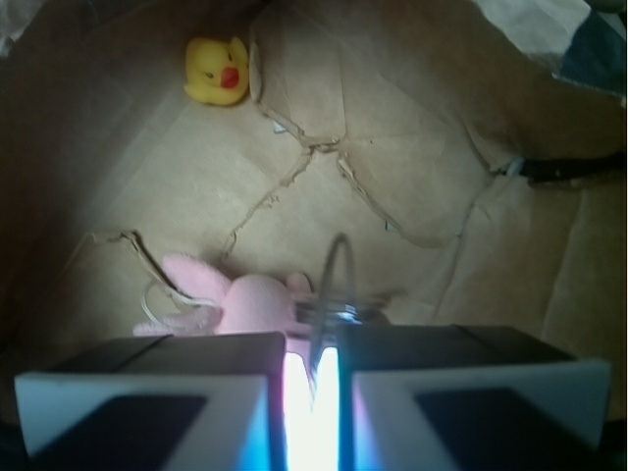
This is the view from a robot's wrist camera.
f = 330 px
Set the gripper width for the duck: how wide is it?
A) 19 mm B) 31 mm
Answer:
B
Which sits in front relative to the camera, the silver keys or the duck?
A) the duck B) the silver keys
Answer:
A
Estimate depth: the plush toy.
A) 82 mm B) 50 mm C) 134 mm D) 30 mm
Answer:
C
